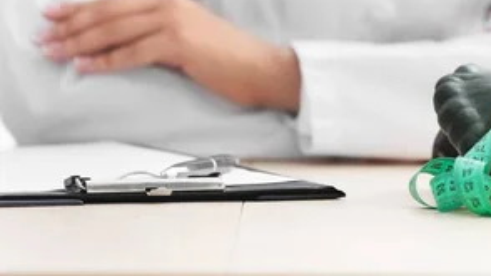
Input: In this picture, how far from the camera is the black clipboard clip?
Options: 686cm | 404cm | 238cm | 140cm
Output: 140cm
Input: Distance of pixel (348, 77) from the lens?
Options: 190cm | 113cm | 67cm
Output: 190cm
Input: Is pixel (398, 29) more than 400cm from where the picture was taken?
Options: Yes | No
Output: No
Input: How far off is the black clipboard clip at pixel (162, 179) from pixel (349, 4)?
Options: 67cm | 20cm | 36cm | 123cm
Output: 67cm
